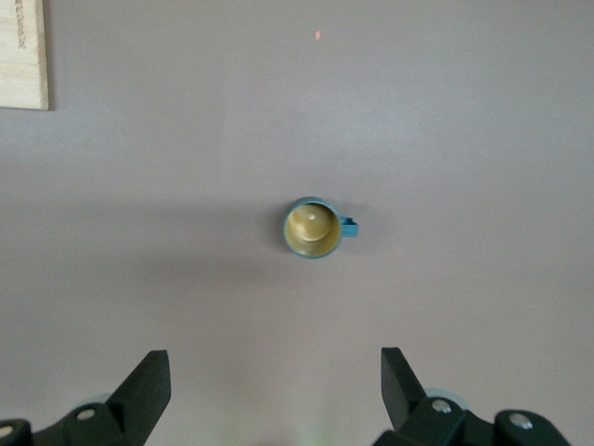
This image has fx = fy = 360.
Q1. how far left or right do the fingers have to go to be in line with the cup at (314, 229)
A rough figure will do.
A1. Right: 4cm

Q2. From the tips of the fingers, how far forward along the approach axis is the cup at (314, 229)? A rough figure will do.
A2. 41cm

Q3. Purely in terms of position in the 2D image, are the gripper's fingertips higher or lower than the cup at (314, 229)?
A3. Lower

